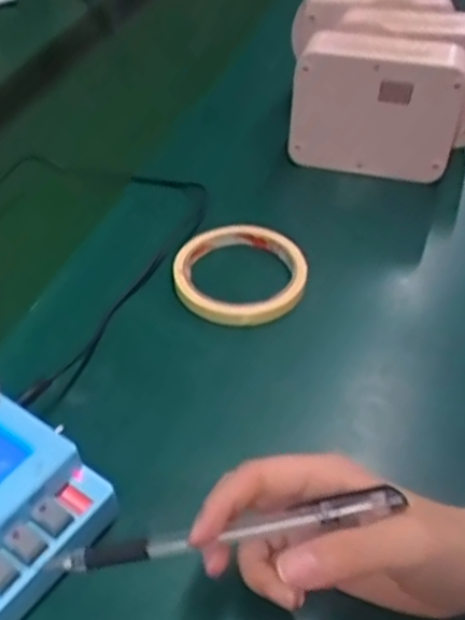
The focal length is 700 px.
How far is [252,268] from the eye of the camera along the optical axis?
537 millimetres

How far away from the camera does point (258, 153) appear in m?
0.614

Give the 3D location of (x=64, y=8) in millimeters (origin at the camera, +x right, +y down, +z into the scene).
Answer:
(-231, -413, 971)

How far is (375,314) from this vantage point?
746 millimetres

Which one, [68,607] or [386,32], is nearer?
[68,607]

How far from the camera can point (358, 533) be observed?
0.272 metres

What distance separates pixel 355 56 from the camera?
54.2 cm

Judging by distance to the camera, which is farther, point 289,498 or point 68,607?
point 68,607

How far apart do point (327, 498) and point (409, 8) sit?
1.513ft

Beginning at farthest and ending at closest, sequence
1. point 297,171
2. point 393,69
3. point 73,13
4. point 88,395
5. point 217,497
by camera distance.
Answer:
point 73,13, point 297,171, point 393,69, point 88,395, point 217,497

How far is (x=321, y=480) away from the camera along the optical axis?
30.2 centimetres

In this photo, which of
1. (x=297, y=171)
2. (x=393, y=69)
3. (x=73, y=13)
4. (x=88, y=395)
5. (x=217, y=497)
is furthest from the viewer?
(x=73, y=13)

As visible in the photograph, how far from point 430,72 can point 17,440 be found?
39.8 cm

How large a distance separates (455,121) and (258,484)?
406 millimetres

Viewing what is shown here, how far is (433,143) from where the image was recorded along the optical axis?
61.3 cm

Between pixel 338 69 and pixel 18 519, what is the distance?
0.412 meters

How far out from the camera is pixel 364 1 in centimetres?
62.1

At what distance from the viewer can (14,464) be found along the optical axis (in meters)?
0.338

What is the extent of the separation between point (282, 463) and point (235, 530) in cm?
3.5

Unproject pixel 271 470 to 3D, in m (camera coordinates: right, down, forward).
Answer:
(0.017, 0.069, 0.300)

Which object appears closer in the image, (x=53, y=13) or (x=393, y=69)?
(x=393, y=69)

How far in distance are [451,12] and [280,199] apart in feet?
0.657

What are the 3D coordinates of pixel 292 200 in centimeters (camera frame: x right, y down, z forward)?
(5.3, -9.7, 63.5)
